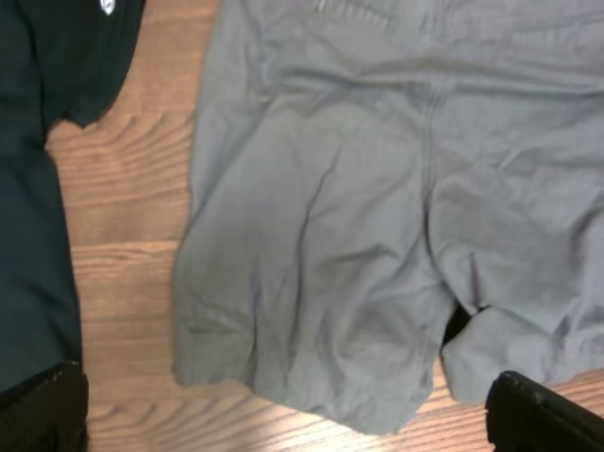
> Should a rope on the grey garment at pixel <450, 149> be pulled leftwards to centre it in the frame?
Yes
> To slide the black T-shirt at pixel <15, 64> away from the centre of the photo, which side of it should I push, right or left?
Right
